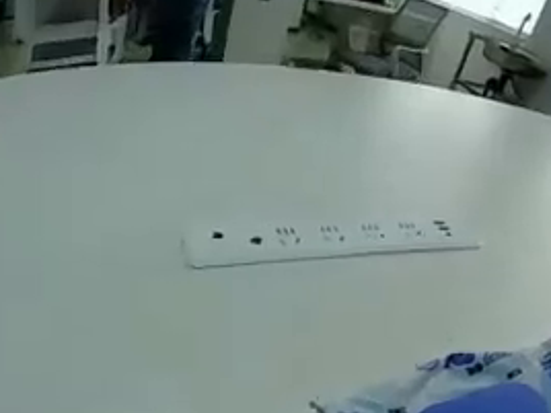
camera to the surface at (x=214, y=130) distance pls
Approximately 2 feet.

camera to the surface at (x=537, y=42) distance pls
Approximately 9 feet.

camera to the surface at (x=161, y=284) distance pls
Approximately 1 foot.

